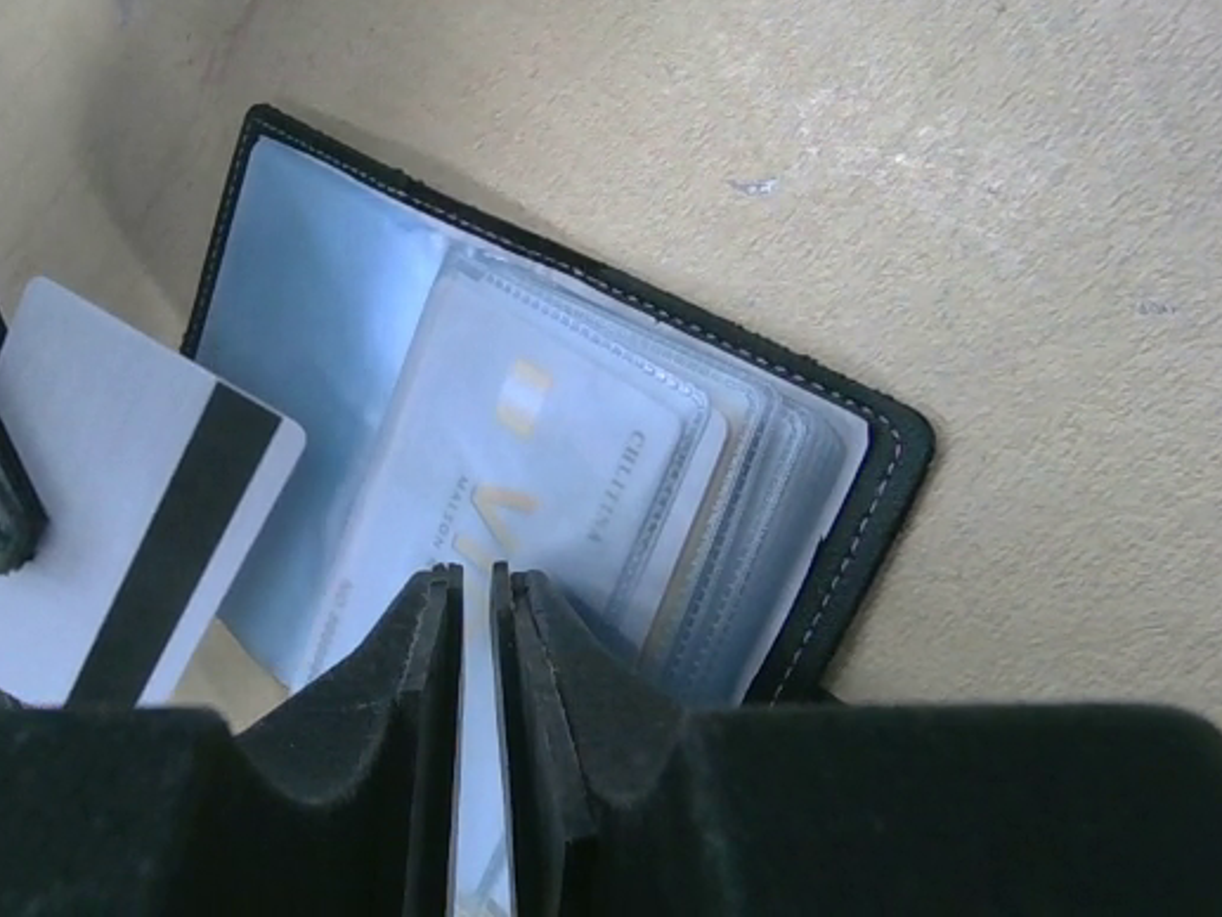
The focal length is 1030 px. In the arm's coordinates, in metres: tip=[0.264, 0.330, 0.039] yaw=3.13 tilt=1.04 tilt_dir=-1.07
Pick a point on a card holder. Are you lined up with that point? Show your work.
Card holder: at (556, 426)
Spot straight below the gripper: (478, 614)
Offset right in the image: about 0.007 m
Offset up in the image: about 0.027 m
Image right, in the arm's axes = (cos(yaw), sin(yaw)) = (cos(3.13), sin(3.13)) = (-1.000, 0.012)
Image up, in the arm's axes = (-sin(yaw), cos(yaw)) = (-0.012, -1.000)
Move = offset right * image right + offset up * image up = 0.007 * (-1.000, 0.012) + 0.027 * (-0.012, -1.000) = (-0.007, -0.027) m
New position = tip + move = (0.264, 0.330) + (-0.007, -0.027) = (0.257, 0.303) m
Distance to move = sqrt((-0.007)^2 + (-0.027)^2) = 0.028 m
Lined up (within 0.02 m)? 0.028 >= 0.02, so no
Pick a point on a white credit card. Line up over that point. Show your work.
White credit card: at (161, 457)
Spot straight below the gripper: (478, 614)
Offset right in the image: about -0.061 m
Offset up in the image: about 0.023 m
Image right, in the arm's axes = (cos(yaw), sin(yaw)) = (cos(3.13), sin(3.13)) = (-1.000, 0.012)
Image up, in the arm's axes = (-sin(yaw), cos(yaw)) = (-0.012, -1.000)
Move = offset right * image right + offset up * image up = -0.061 * (-1.000, 0.012) + 0.023 * (-0.012, -1.000) = (0.061, -0.024) m
New position = tip + move = (0.264, 0.330) + (0.061, -0.024) = (0.325, 0.306) m
Distance to move = sqrt(0.061^2 + (-0.024)^2) = 0.066 m
Lined up before the move (within 0.02 m)? 0.066 >= 0.02, so no
